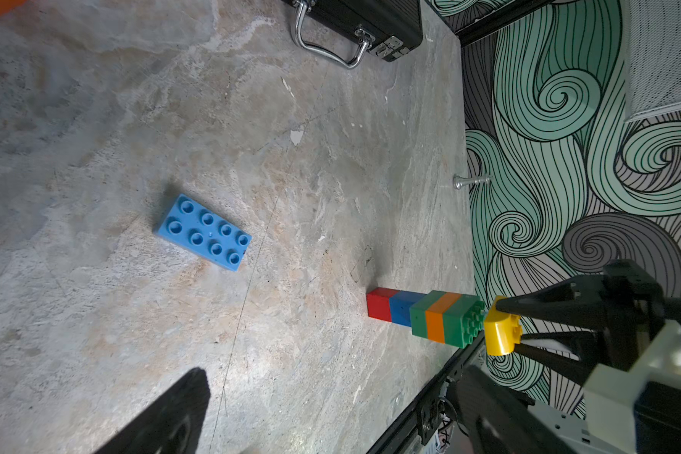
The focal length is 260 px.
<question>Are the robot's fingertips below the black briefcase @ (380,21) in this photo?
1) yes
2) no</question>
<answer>1) yes</answer>
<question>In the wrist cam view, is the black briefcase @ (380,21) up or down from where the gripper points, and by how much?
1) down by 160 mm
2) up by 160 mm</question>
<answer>2) up by 160 mm</answer>
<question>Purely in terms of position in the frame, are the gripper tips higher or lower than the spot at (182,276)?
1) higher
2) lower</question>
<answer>2) lower</answer>
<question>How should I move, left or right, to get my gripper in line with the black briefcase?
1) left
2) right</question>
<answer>2) right</answer>
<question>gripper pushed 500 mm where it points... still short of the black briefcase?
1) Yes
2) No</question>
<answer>2) No</answer>
